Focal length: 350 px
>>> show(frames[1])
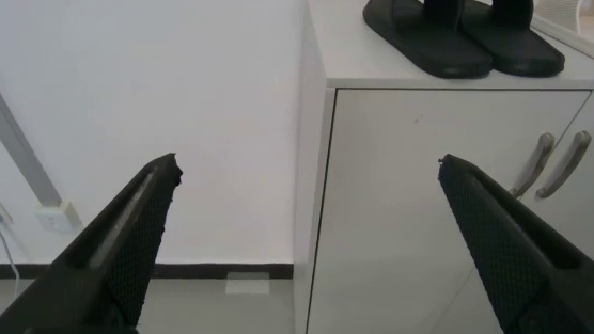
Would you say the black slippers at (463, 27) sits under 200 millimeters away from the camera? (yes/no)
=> No
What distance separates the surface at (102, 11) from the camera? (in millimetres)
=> 498 millimeters
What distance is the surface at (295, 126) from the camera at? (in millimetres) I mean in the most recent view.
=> 628 millimeters
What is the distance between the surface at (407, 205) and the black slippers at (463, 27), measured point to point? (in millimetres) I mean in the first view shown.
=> 196 millimeters
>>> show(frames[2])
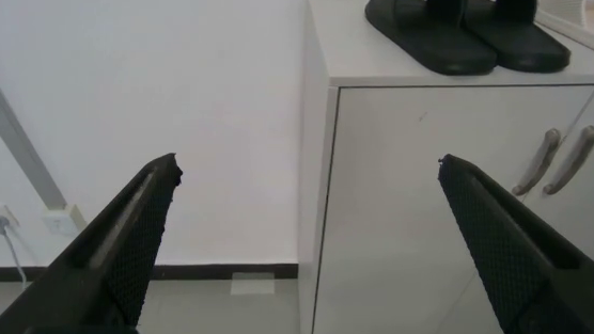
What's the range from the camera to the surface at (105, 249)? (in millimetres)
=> 83 millimeters
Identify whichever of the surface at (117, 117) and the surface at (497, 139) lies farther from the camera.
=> The surface at (117, 117)
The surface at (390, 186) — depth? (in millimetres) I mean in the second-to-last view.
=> 380 millimeters
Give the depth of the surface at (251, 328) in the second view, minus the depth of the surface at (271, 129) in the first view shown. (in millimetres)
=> 200 millimeters
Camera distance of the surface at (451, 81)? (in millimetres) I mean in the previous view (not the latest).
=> 305 millimeters
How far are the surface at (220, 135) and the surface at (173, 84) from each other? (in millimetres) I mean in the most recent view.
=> 122 millimeters
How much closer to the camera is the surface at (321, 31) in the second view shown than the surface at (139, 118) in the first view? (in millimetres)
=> 232 millimeters
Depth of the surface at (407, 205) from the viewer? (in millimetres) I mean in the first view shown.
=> 402 millimeters
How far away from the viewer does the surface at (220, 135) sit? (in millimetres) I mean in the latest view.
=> 636 millimeters
